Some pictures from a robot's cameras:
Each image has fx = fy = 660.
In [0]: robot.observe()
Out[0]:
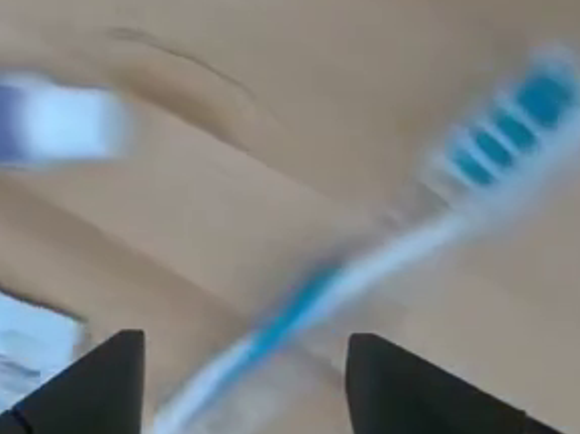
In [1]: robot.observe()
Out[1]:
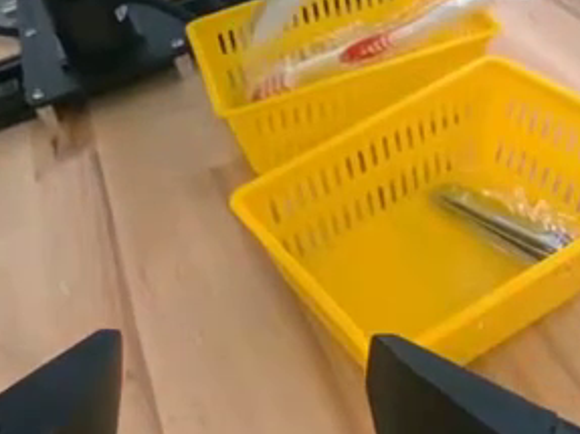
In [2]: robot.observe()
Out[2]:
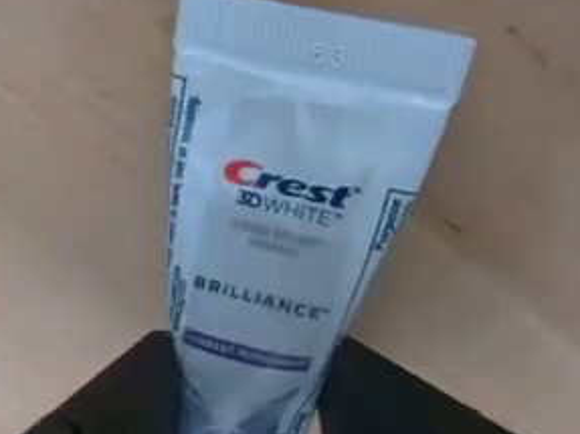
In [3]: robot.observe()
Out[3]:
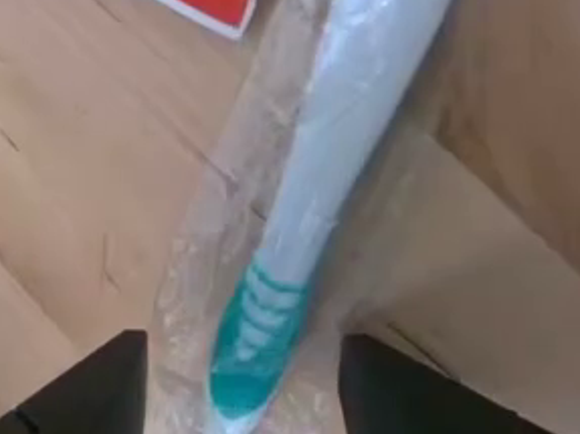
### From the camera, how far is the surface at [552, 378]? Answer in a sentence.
Along the camera's viewing axis, the surface at [552, 378] is 9.8 centimeters out.

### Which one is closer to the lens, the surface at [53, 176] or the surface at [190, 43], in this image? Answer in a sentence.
In this photo, of the surface at [53, 176] and the surface at [190, 43], the one closer to the camera is the surface at [190, 43].

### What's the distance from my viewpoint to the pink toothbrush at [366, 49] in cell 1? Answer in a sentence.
Looking through the camera, the pink toothbrush at [366, 49] in cell 1 is about 37.1 centimeters away.

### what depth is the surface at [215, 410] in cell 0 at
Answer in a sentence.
The camera sees the surface at [215, 410] in cell 0 at a depth of 20.6 centimeters.

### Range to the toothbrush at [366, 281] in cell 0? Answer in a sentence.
The range from the camera to the toothbrush at [366, 281] in cell 0 is 16.9 centimeters.

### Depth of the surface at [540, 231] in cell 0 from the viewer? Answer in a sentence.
The surface at [540, 231] in cell 0 appears at a camera distance of 16.2 centimeters.

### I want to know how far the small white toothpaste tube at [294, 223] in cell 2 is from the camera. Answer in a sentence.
The image puts the small white toothpaste tube at [294, 223] in cell 2 at a depth of 9.0 centimeters.

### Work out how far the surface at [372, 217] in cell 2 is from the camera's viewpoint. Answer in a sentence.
Along the camera's viewing axis, the surface at [372, 217] in cell 2 is 9.0 centimeters out.

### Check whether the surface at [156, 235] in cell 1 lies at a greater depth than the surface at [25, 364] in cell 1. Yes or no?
yes

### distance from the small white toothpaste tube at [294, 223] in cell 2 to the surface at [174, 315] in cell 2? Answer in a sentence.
The small white toothpaste tube at [294, 223] in cell 2 and the surface at [174, 315] in cell 2 sit about 2.3 centimeters from each other.

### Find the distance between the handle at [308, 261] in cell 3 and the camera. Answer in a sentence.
From the lens, the handle at [308, 261] in cell 3 is about 9.8 centimeters away.

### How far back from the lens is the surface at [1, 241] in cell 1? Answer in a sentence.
From where the picture was taken, the surface at [1, 241] in cell 1 is about 38.4 centimeters away.

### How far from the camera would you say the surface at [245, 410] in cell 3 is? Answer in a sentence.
The camera sees the surface at [245, 410] in cell 3 at a depth of 11.2 centimeters.

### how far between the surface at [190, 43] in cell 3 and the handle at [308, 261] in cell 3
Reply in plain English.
Straight-line distance, the surface at [190, 43] in cell 3 to the handle at [308, 261] in cell 3: 3.9 centimeters.

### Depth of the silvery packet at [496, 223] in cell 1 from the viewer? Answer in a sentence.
Along the camera's viewing axis, the silvery packet at [496, 223] in cell 1 is 32.3 centimeters out.

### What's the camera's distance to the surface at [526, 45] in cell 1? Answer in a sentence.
The distance between the lens and the surface at [526, 45] in cell 1 is 43.9 centimeters.

